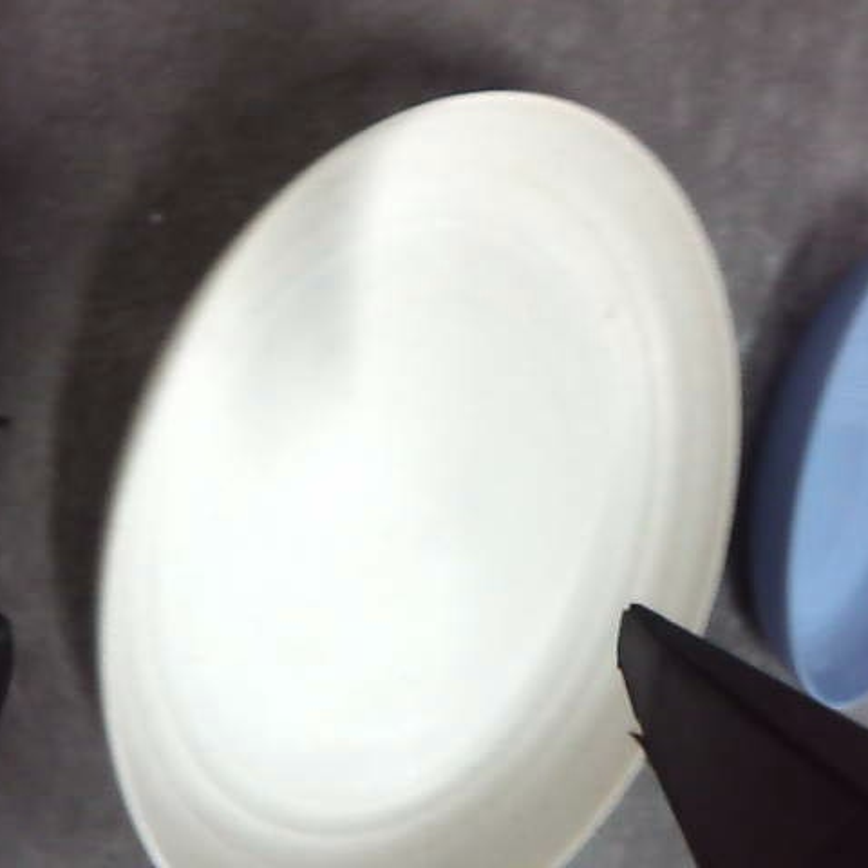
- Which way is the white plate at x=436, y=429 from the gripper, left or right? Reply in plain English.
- Right, judging by the image.
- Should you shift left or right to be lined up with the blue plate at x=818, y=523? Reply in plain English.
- Right for the blue plate at x=818, y=523.
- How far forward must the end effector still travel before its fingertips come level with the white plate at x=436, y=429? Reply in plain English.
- The white plate at x=436, y=429: 92 millimetres.
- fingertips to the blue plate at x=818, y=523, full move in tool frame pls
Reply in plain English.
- Go 207 millimetres to the right, 84 millimetres down and 205 millimetres forward.
